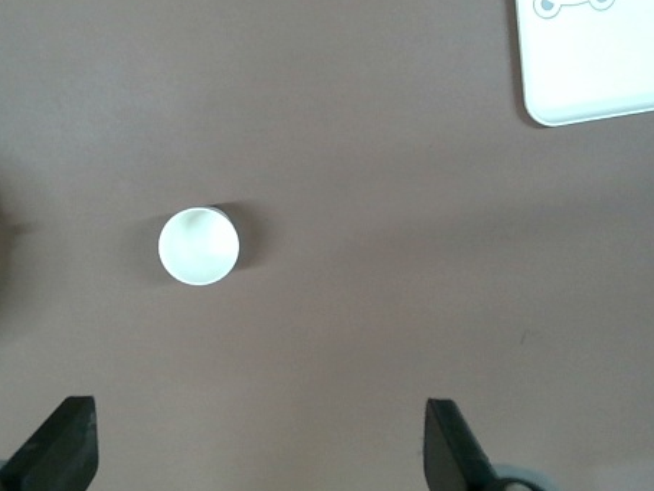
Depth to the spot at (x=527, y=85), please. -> 62.2 centimeters
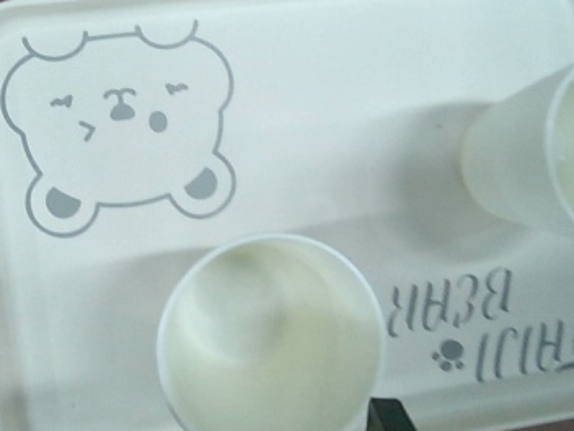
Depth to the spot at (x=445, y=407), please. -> 31.4 centimeters
